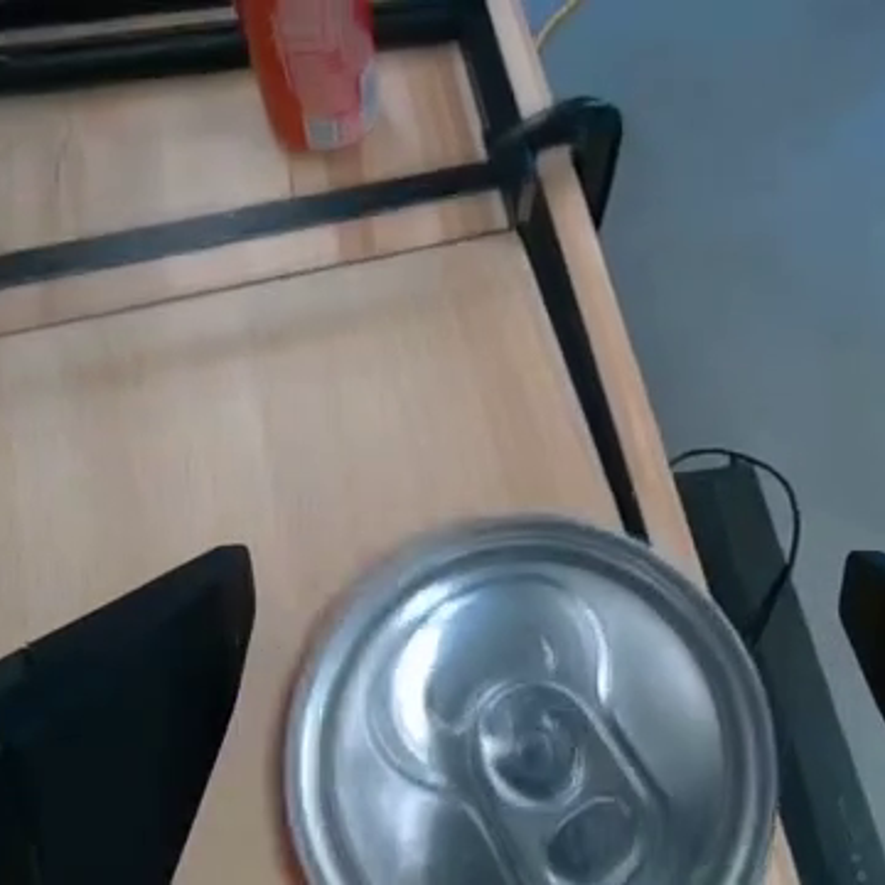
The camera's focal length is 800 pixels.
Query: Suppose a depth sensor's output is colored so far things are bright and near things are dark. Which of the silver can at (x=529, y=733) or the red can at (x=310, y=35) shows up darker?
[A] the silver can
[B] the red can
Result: [A] the silver can
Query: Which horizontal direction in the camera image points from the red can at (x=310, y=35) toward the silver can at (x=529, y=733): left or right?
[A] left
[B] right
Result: [B] right
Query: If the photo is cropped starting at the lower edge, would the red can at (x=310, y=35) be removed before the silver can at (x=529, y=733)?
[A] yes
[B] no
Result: [B] no
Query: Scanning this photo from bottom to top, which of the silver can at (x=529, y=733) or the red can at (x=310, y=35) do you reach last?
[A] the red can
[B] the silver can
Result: [A] the red can
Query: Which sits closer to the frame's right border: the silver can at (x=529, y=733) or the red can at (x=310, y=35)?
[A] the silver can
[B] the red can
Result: [A] the silver can
